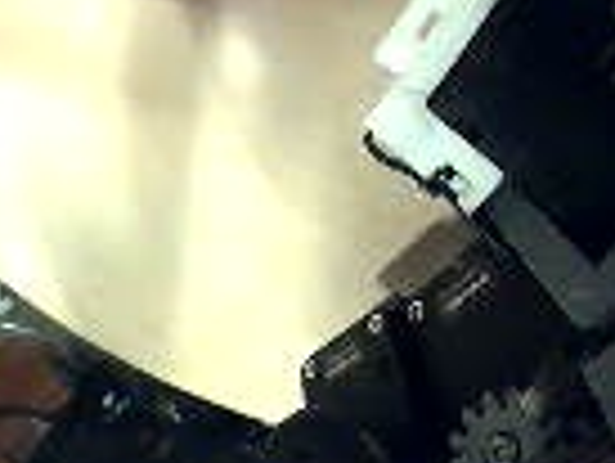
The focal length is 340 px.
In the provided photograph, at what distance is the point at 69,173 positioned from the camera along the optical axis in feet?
0.361

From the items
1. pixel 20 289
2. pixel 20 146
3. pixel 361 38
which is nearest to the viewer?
pixel 361 38

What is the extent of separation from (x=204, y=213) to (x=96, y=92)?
0.053 metres

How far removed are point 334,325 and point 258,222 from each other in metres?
0.050

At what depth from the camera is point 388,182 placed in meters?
0.090

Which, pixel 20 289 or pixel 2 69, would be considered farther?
pixel 20 289

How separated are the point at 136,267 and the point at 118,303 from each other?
3.5cm

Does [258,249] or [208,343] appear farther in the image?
[208,343]

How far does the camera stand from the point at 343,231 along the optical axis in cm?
10.2

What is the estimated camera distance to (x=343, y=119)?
0.081 meters

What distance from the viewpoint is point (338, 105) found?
0.259ft

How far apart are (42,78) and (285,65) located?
8.9 cm

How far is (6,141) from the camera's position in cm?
10.9

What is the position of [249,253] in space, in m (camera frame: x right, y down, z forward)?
(-0.019, 0.008, 0.114)

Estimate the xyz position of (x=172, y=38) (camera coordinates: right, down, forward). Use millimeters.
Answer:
(-36, -49, 74)

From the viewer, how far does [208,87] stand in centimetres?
8.1

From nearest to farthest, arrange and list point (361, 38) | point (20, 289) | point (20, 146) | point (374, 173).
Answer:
point (361, 38) < point (374, 173) < point (20, 146) < point (20, 289)

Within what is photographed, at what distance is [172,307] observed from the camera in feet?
0.465

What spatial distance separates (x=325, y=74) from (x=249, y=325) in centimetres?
10.1

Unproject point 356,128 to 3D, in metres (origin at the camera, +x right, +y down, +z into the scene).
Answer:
(0.013, -0.025, 0.082)

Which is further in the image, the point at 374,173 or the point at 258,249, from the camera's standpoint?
the point at 258,249

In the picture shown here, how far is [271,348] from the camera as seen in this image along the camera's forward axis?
14.4 centimetres

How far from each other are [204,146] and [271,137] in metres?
0.021
